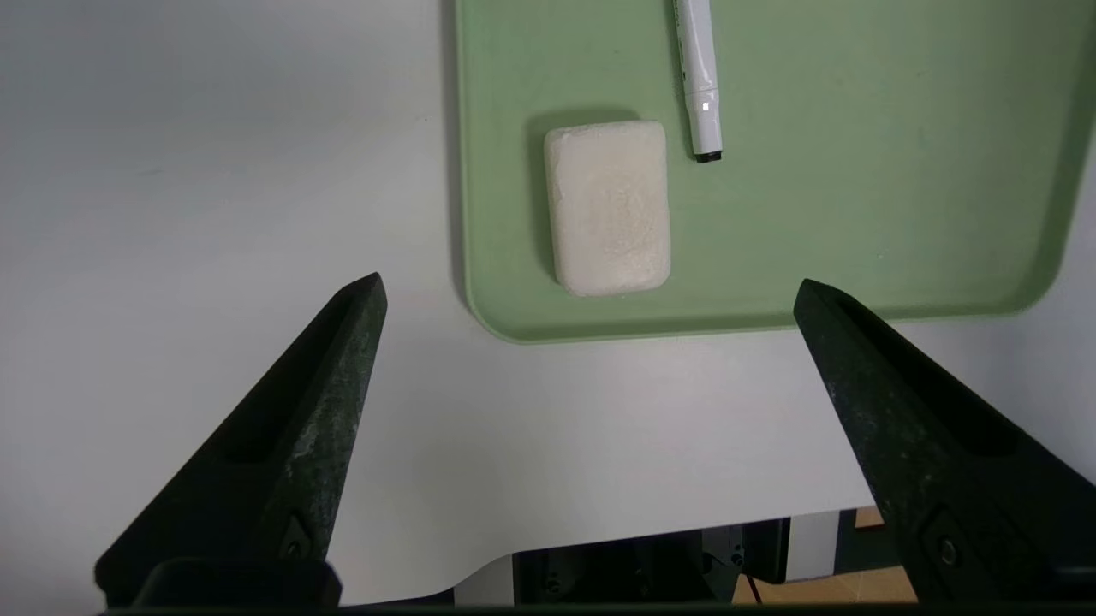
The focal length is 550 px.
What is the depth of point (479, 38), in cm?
27.1
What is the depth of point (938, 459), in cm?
7.9
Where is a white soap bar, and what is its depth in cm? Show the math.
Position in the image: (603, 156)
Endpoints: (603, 124), (617, 294)
Size in the image = sqrt((617 - 603)^2 + (294 - 124)^2) = 171 px
Physical size ≈ 8.4 cm
Depth = focal length * physical size / size in the image = 550 * 8.4 / 171 = 27.0 cm
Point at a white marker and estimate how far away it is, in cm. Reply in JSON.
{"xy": [698, 52], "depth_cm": 27.8}
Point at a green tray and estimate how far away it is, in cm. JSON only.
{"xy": [888, 189], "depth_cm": 33.0}
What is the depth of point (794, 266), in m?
0.331
